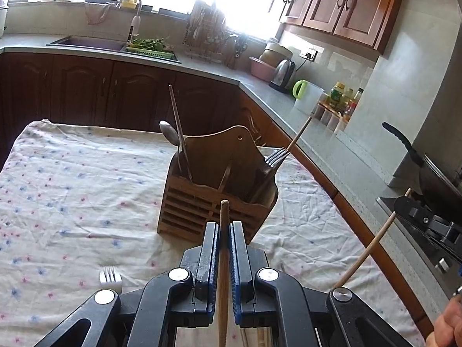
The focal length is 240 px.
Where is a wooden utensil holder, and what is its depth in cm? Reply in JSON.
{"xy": [188, 204], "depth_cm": 32.7}
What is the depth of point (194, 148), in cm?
35.2
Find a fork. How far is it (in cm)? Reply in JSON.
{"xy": [110, 276], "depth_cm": 26.3}
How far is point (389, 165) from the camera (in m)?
0.771
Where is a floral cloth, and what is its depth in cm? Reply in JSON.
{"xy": [73, 202], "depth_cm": 34.1}
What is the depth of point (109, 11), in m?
1.294
